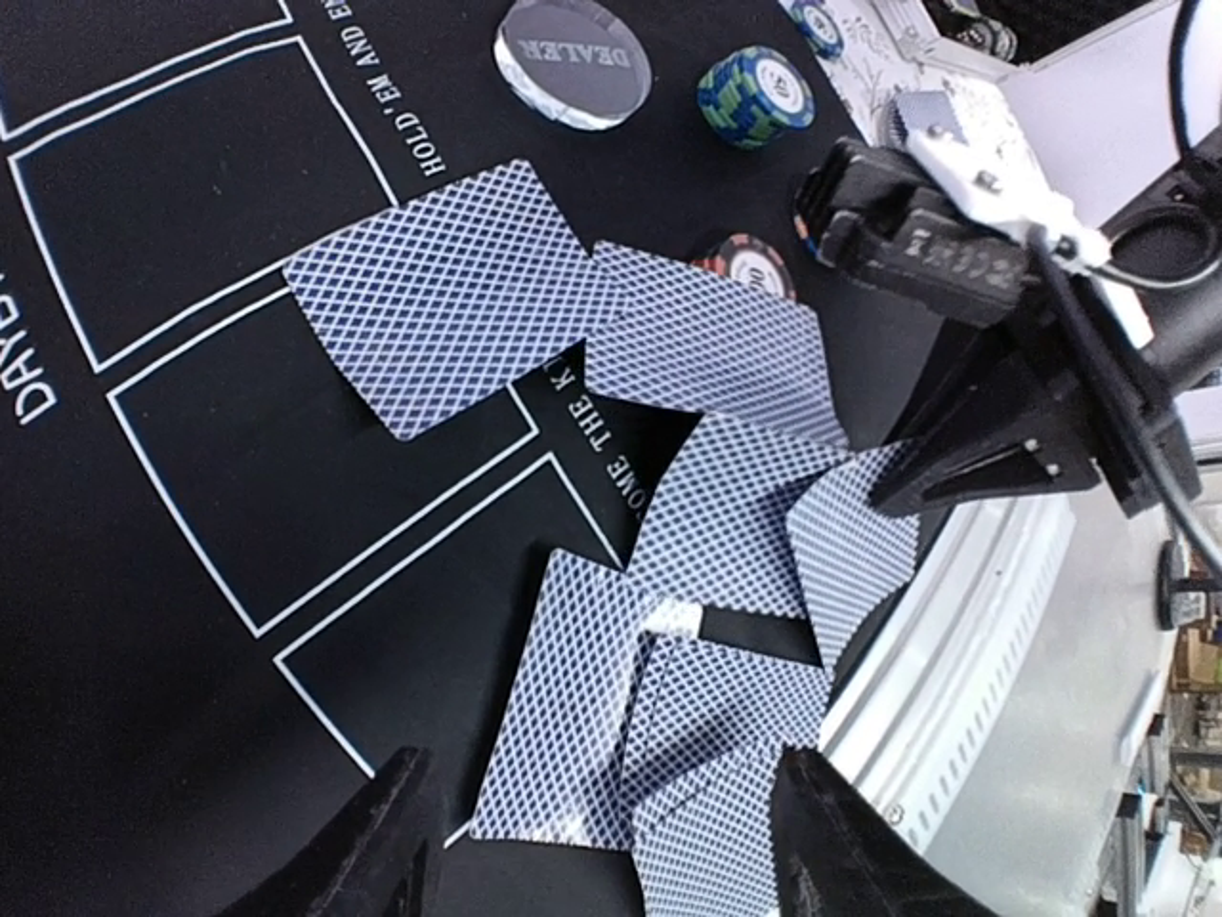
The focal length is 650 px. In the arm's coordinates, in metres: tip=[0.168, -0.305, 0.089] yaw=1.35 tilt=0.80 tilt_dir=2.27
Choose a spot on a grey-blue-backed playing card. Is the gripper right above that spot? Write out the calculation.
Grey-blue-backed playing card: pixel (461, 287)
Where the gripper would land: (446, 688)
Gap right in the picture ≈ 0.000 m
Gap up in the picture ≈ 0.110 m
Picture right, in the arm's axes = (cos(yaw), sin(yaw)) = (cos(1.35), sin(1.35)) = (0.219, 0.976)
Picture up, in the arm's axes = (-sin(yaw), cos(yaw)) = (-0.976, 0.219)
Move = gap right × picture right + gap up × picture up = 0.000 × (0.219, 0.976) + 0.110 × (-0.976, 0.219) = (-0.107, 0.024) m
Target = tip + move = (0.168, -0.305) + (-0.107, 0.024) = (0.061, -0.281) m
Distance to move = √((-0.107)² + 0.024²) = 0.110 m
Lined up (within 0.02 m)? 0.110 ≥ 0.02, so no
